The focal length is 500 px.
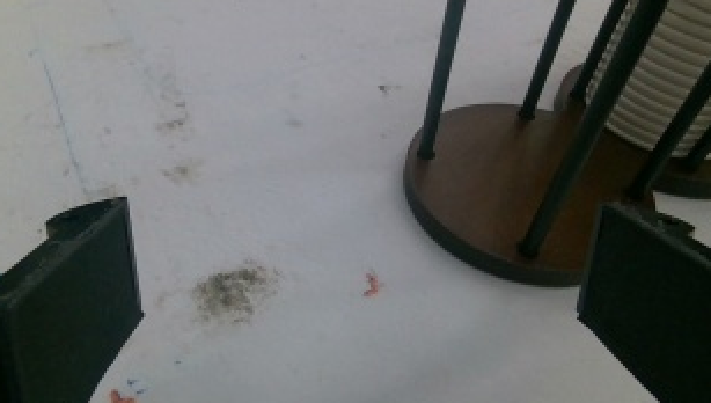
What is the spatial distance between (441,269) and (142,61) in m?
0.22

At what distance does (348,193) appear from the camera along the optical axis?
0.760ft

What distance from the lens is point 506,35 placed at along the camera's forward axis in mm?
348

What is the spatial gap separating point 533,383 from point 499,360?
1.3 cm

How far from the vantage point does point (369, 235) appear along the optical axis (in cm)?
21.5

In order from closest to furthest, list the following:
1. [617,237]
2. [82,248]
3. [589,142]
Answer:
[82,248]
[617,237]
[589,142]

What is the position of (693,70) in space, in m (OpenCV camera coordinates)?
(0.140, -0.054, 0.222)

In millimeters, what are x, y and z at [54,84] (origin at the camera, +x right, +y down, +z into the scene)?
(-172, -67, 274)

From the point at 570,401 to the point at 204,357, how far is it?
12.4 cm

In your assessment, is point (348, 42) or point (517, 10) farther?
point (517, 10)

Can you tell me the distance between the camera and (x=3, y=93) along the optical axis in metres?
0.27

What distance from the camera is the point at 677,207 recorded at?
241mm

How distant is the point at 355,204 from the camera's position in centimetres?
22.7

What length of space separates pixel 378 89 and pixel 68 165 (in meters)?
0.17

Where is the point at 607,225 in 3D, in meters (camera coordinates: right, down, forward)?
(0.047, 0.005, 0.098)

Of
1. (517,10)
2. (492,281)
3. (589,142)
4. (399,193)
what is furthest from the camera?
(517,10)

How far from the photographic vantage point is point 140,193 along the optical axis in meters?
0.22

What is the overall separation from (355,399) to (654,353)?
4.01 inches

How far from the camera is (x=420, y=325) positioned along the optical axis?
186 millimetres

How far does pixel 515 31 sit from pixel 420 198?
195mm

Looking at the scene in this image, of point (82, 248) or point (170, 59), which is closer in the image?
point (82, 248)

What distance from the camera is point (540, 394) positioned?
0.17 meters

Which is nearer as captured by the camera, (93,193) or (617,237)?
(617,237)
